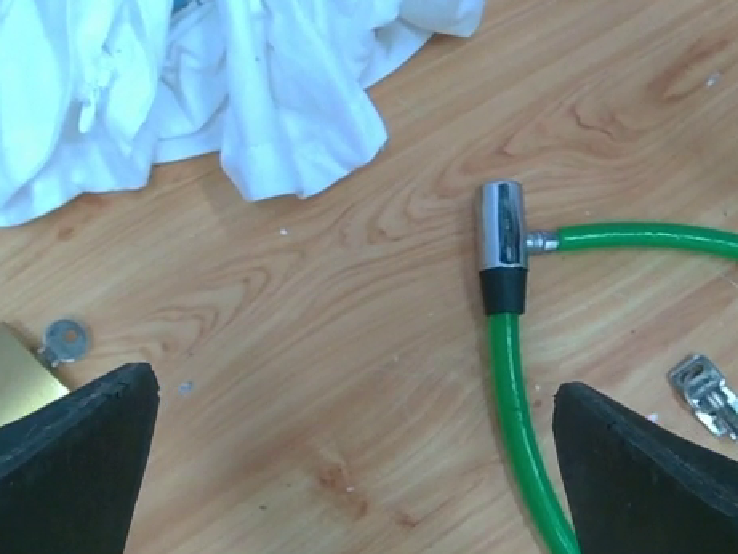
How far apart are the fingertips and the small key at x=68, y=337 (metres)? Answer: 0.203
